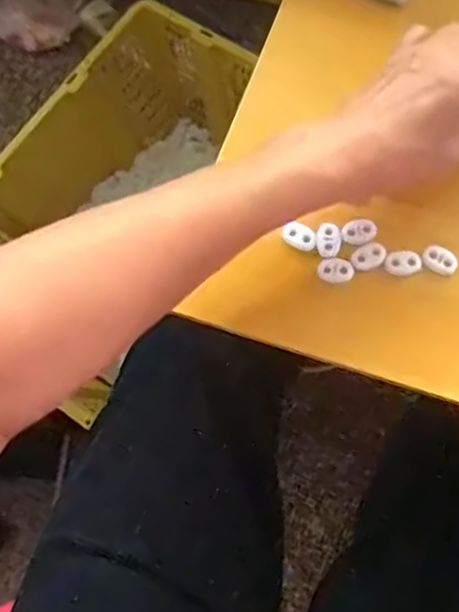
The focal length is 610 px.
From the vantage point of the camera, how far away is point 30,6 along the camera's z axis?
1082 millimetres

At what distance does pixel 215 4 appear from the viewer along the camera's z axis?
1057mm

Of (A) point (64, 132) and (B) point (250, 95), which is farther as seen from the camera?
(A) point (64, 132)

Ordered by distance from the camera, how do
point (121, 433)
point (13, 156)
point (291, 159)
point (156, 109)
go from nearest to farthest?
point (291, 159), point (121, 433), point (13, 156), point (156, 109)

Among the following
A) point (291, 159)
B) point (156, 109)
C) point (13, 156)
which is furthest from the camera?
point (156, 109)

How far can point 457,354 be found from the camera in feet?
1.327

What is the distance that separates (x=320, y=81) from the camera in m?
0.484

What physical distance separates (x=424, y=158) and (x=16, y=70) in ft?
3.125

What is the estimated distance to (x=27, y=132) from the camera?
78.1cm

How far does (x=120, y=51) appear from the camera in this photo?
81.3cm

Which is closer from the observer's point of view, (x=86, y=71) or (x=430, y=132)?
(x=430, y=132)

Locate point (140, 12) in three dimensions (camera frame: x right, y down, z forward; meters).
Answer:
(-0.117, -0.392, 0.805)

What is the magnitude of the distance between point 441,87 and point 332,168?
74mm

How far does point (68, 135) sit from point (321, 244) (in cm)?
55.4

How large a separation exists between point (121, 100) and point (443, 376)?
64.3cm

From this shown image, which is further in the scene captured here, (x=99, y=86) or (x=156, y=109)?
(x=156, y=109)

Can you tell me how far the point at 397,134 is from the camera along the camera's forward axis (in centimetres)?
31.5

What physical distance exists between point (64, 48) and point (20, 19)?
8.4 centimetres

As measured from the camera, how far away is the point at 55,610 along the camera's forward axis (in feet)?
1.517

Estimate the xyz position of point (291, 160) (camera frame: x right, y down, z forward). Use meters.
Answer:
(0.032, -0.075, 0.310)

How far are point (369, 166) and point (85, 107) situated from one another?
23.56 inches

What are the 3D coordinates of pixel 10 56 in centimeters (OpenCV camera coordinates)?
(-37.9, -43.9, 109.0)

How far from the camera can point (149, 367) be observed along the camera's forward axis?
0.512 metres
